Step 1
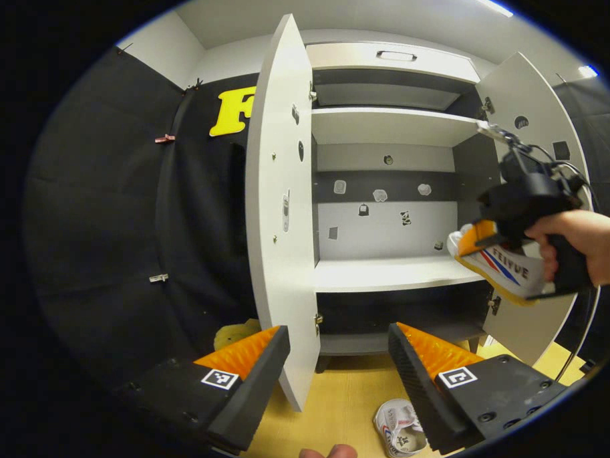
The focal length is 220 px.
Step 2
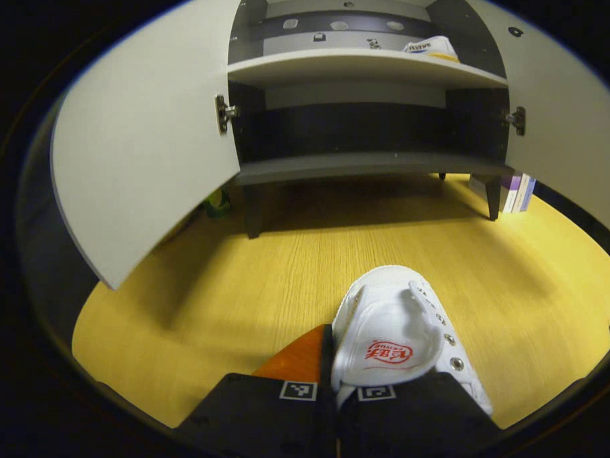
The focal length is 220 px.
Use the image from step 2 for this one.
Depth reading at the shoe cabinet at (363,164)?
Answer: 27.1 cm.
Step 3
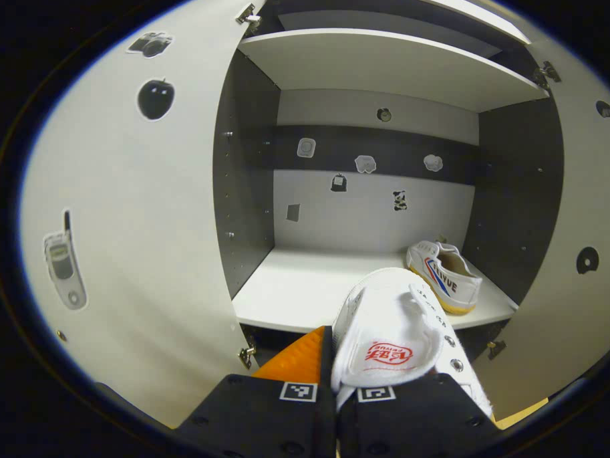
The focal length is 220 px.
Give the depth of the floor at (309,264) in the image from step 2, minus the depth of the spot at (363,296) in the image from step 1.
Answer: -38.0 cm.
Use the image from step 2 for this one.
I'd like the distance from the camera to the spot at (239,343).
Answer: 19.8 cm.
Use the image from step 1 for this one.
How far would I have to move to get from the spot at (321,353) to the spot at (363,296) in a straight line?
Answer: 30.2 cm.
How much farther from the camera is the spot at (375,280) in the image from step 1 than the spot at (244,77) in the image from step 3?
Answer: 22.1 cm.
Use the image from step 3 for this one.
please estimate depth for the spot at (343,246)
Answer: 50.7 cm.
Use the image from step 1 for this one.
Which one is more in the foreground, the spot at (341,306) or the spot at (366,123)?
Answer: The spot at (366,123).
